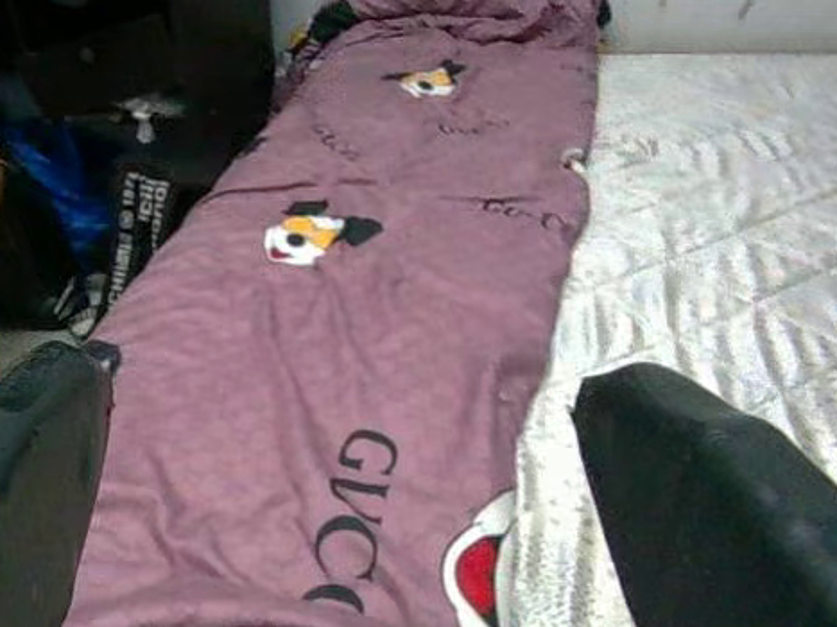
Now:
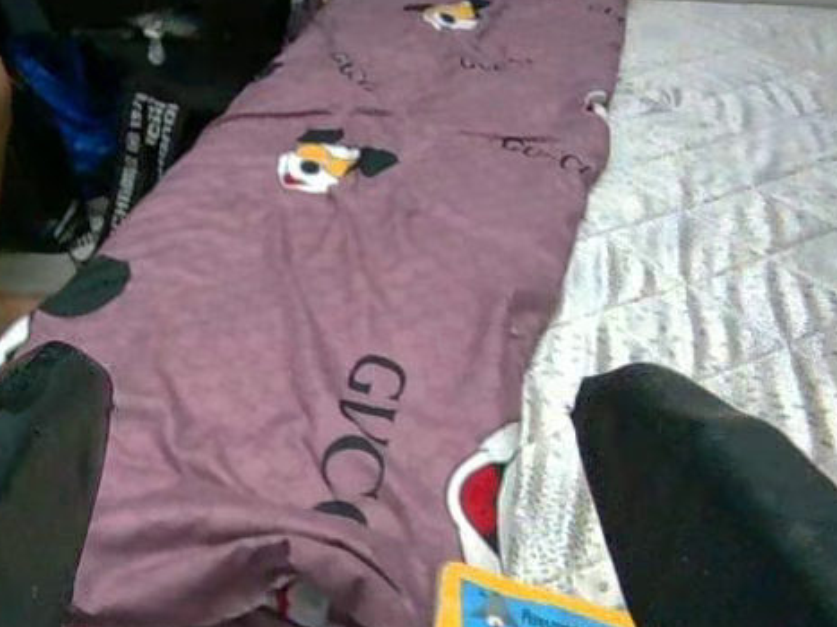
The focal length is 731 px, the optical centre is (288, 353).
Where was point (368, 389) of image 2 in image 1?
[359, 465]
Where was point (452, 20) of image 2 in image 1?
[429, 87]
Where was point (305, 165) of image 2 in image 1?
[291, 238]
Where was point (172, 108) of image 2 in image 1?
[163, 185]
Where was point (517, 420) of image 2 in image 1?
[511, 488]
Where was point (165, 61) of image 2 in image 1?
[155, 140]
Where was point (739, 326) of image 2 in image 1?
[730, 378]
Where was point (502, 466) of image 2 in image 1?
[498, 539]
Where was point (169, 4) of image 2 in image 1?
[155, 87]
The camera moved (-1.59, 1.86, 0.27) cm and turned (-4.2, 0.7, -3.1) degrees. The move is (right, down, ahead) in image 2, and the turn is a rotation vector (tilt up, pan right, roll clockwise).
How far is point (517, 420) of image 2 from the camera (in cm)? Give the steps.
Match in image 1: (511, 488)
Lens distortion: small
Corrected for the turn = (511, 488) rotated by (4.2, -0.7, 3.1) degrees = (493, 444)
Shift in x = 493 - 517 = -24 px
Pixels from centre = 493 - 288 = 205 px
Depth = (focal length * move right - pixels from centre * move ahead) / shift = (731 * (-1.59) - 205 * 0.27) / (-24) = (-1162.29 - 55.35) / (-24) = -1217.64 / (-24) = 50.7 cm
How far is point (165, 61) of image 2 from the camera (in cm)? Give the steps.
Match in image 1: (155, 140)
Lens distortion: small
Corrected for the turn = (155, 140) rotated by (4.2, -0.7, 3.1) degrees = (156, 73)
Shift in y = 73 - 61 = 12 px
Pixels from centre = 73 - 353 = -280 px
Depth = (focal length * move down - pixels from centre * move ahead) / shift = (731 * 1.86 - (-280) * 0.27) / 12 = (1359.66 - (-75.6)) / 12 = 1435.26 / 12 = 119.6 cm
